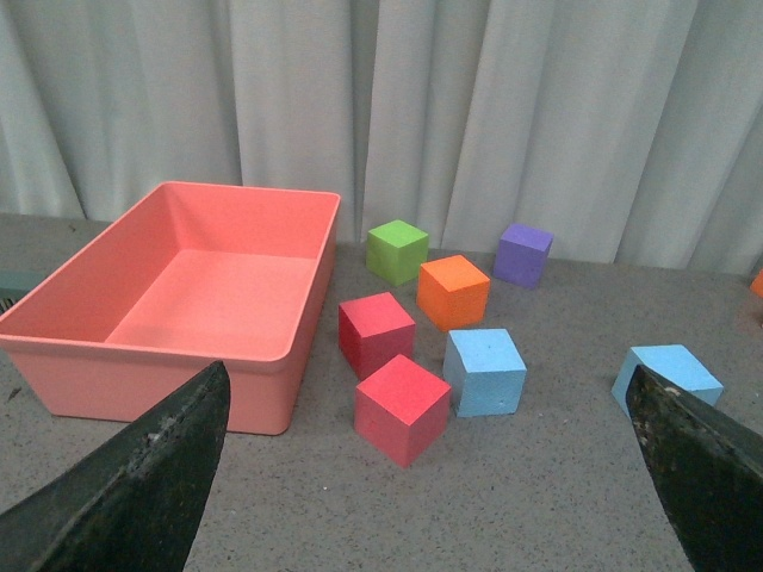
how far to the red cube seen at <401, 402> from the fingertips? approx. 30.0 centimetres
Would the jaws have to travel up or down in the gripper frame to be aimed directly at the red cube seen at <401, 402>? down
